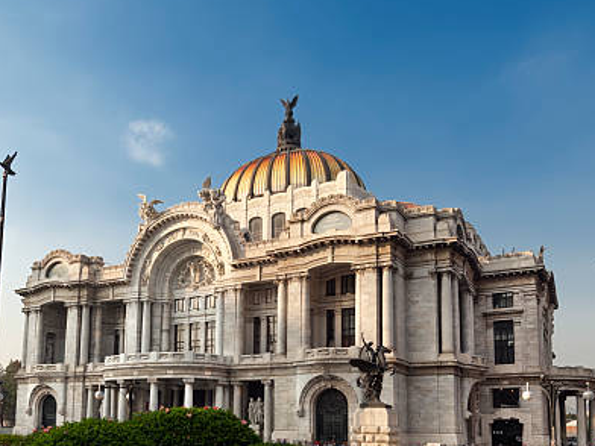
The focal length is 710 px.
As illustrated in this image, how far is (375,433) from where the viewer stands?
32.8 metres

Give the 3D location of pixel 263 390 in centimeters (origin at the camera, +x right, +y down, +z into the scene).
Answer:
(-251, 1233, 5202)

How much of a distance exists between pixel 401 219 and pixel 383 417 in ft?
60.9

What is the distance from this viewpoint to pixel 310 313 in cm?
5005

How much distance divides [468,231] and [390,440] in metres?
28.1

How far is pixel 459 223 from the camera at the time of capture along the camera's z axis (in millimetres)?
49915

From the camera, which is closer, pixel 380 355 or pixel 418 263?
pixel 380 355

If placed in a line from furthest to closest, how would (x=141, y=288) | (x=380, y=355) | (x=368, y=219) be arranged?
1. (x=141, y=288)
2. (x=368, y=219)
3. (x=380, y=355)

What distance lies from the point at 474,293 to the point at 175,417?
40.2m

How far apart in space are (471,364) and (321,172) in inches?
893

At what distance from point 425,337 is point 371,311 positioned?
4182 mm

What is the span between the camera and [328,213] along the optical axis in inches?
1959

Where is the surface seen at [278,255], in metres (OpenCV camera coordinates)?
(-1.36, 2.32, 50.45)

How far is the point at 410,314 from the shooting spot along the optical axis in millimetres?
47915

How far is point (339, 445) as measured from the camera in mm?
44357

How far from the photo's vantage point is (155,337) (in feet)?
188

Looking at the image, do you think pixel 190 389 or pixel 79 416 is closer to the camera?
pixel 190 389

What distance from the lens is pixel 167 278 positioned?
191 feet

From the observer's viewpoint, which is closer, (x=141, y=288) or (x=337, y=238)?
(x=337, y=238)

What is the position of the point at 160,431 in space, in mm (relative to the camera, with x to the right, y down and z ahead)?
(-3329, 5070, 16982)

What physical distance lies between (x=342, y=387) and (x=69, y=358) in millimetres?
26314

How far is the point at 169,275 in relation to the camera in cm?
5822

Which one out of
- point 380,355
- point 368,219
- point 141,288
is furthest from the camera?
point 141,288
